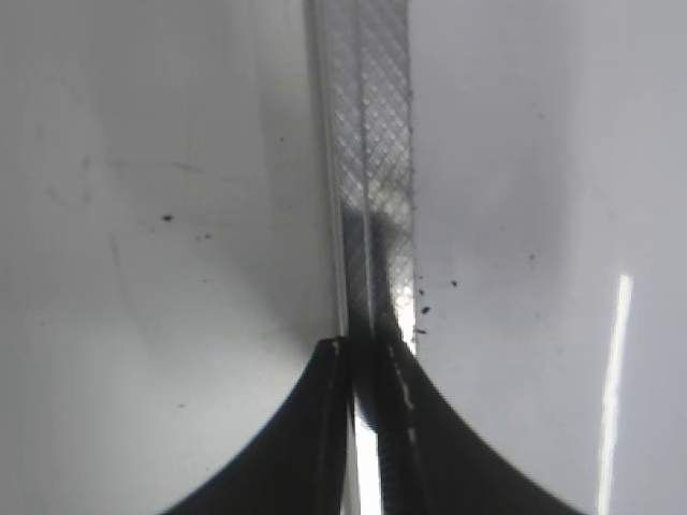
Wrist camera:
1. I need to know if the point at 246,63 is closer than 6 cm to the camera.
Nope
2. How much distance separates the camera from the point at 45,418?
Approximately 12.4 cm
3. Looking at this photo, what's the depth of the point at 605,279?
Approximately 12.7 cm
